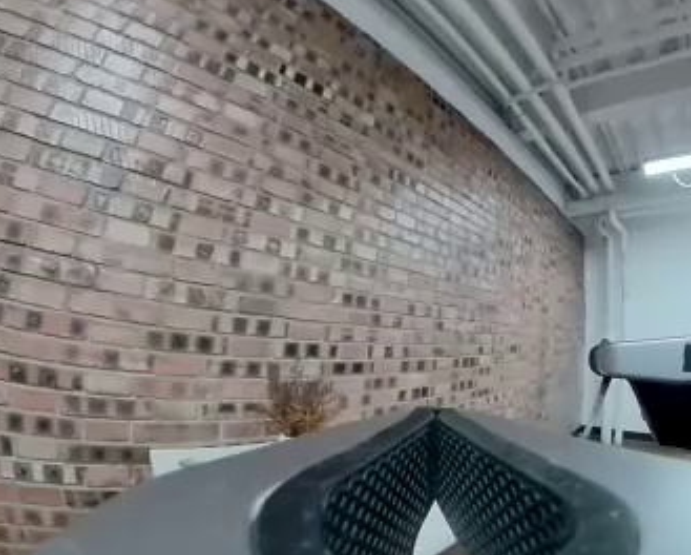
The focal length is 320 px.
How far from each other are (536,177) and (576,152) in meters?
0.398

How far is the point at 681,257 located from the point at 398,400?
3.119 metres

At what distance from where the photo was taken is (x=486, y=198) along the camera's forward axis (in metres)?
1.685

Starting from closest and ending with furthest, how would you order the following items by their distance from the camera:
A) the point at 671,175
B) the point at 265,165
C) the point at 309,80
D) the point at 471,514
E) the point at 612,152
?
the point at 471,514, the point at 265,165, the point at 309,80, the point at 671,175, the point at 612,152

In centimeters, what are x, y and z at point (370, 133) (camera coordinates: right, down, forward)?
(8.4, -57.7, 120.6)

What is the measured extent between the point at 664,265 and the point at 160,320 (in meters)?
3.747

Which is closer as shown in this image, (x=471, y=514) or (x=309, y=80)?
(x=471, y=514)

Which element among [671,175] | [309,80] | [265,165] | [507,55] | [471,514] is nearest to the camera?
[471,514]

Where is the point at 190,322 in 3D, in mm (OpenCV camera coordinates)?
(-413, 119, 836)

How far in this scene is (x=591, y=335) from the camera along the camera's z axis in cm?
275.8

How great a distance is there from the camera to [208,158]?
869 millimetres

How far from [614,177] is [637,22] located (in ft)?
5.998

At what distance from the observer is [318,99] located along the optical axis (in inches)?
42.06

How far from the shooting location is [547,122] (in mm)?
1598

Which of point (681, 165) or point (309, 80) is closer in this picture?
point (309, 80)

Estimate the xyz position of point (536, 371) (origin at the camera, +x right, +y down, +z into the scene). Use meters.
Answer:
(1.367, 0.715, 2.000)

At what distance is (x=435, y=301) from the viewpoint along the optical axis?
1.387m

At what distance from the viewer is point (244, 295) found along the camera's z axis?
925 millimetres

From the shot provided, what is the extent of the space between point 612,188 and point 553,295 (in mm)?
1194

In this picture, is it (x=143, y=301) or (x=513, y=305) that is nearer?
(x=143, y=301)

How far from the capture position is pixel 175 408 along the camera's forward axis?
2.621 ft

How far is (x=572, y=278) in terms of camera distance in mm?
2601

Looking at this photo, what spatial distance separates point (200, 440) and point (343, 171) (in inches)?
37.83
